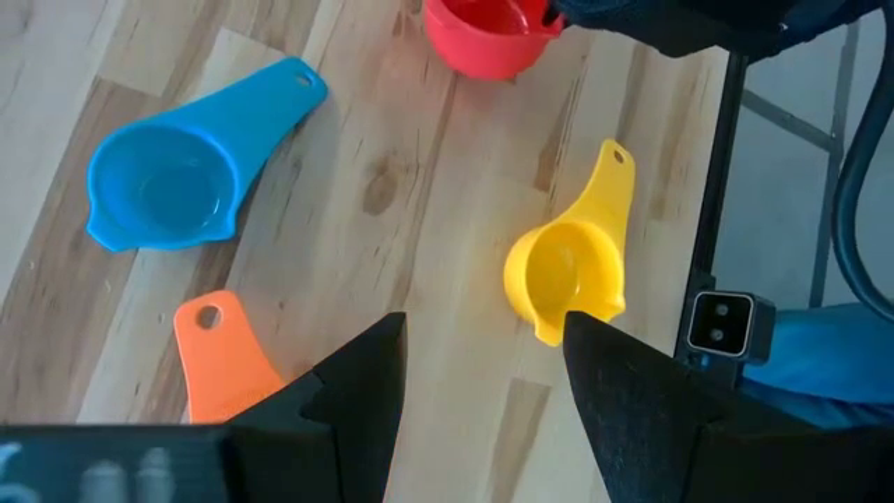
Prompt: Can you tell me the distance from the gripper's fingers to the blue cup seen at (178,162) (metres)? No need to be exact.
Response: approx. 0.19 metres

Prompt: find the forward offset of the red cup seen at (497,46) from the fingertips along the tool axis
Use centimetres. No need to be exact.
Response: approx. 16 centimetres

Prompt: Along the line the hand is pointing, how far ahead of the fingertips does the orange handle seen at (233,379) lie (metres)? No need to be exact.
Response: approx. 0.07 metres

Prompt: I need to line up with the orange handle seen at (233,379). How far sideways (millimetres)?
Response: 104 millimetres to the left

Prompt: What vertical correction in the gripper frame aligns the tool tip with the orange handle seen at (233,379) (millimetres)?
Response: 62 millimetres down

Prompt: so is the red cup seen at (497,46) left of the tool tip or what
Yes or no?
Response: no

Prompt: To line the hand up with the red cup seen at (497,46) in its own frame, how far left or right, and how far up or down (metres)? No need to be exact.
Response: 0.01 metres to the right; 0.08 metres up

